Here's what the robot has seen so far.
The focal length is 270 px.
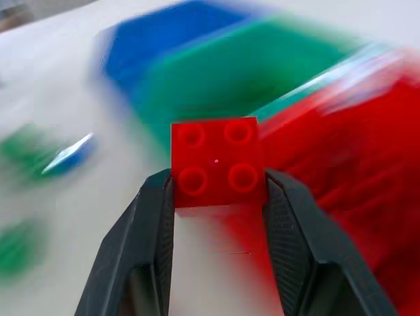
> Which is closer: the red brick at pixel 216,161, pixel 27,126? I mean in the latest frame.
The red brick at pixel 216,161.
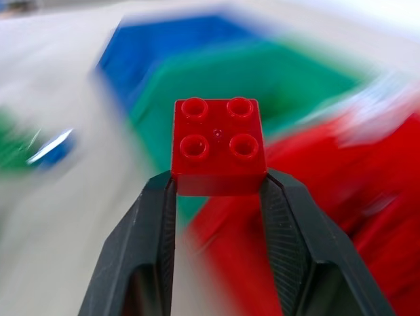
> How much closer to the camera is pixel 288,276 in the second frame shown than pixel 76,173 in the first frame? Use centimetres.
18.9 cm.
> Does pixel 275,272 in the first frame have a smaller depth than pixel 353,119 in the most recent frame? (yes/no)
Yes.
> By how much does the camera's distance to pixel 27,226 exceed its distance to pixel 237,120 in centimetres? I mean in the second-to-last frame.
12.2 cm.
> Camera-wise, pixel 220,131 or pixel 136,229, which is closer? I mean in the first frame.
Pixel 136,229.
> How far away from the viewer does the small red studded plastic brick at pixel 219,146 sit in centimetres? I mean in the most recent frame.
9.3 cm.
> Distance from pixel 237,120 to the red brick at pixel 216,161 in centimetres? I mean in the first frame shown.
1.7 cm.
